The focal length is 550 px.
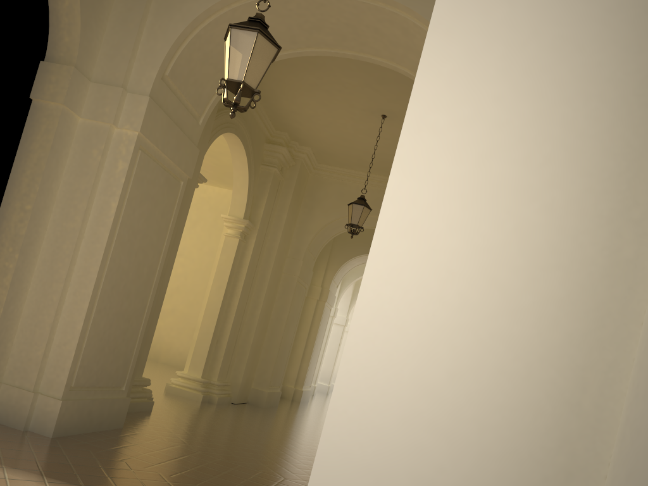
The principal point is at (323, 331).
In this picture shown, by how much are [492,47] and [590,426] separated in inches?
31.7

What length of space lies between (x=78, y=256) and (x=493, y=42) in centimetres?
605

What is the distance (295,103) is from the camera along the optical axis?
37.7 feet

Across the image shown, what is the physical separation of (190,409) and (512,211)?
34.0 ft

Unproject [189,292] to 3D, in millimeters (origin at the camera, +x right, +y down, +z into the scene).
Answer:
(-4849, -1397, 19982)

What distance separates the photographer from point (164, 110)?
22.2 ft

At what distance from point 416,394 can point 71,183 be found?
6.30m

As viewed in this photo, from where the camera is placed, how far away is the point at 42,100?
6.10 metres

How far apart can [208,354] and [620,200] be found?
12.1 meters

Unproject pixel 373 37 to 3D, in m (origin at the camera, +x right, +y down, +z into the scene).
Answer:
(0.61, -3.63, 6.84)

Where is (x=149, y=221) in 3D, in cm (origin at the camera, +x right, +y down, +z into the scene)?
(-222, -139, 705)

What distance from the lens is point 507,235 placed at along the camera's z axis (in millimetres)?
1126

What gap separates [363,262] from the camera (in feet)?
66.3

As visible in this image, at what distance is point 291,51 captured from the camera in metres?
7.53

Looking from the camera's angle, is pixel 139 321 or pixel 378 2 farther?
pixel 139 321

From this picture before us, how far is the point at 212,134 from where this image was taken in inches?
407

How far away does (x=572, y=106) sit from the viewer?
1129 mm

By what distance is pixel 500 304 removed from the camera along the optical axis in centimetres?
112

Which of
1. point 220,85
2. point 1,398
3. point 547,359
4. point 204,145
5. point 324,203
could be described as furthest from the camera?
point 324,203

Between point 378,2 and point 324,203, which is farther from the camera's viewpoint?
point 324,203

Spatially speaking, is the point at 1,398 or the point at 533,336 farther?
the point at 1,398

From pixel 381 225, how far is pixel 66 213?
6.06 m

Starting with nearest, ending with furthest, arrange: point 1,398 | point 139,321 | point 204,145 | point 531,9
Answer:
point 531,9
point 1,398
point 139,321
point 204,145
